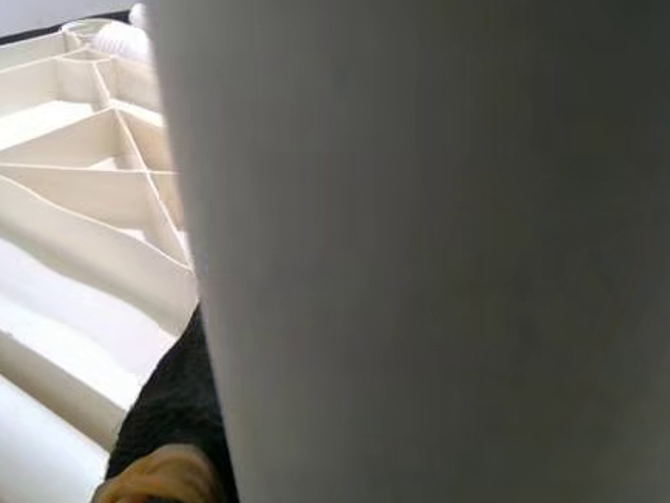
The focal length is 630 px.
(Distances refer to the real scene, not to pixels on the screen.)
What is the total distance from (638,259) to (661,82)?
14mm

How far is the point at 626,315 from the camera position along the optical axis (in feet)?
0.17

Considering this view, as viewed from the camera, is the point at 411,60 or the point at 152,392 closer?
the point at 411,60

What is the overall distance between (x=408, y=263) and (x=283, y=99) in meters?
0.02

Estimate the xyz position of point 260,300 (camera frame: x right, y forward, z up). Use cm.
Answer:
(-0.7, 6.2, -0.5)

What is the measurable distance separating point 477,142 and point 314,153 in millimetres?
13

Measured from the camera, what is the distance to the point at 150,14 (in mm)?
58

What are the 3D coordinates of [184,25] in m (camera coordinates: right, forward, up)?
(-0.013, 0.054, 0.020)

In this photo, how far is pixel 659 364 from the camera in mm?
55

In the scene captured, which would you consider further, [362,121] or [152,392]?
[152,392]

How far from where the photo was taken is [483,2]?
1.75 inches

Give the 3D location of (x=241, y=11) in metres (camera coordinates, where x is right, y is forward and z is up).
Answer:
(-0.008, 0.050, 0.019)

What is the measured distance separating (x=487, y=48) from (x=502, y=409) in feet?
0.11

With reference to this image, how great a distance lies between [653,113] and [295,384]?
0.04m

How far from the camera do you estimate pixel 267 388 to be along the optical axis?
2.58 inches

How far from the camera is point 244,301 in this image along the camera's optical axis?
6.3cm

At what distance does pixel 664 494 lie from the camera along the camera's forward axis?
0.07 meters

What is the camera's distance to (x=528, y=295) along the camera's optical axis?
0.171 ft

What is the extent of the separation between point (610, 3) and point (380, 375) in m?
0.04

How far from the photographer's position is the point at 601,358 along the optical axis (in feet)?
0.18
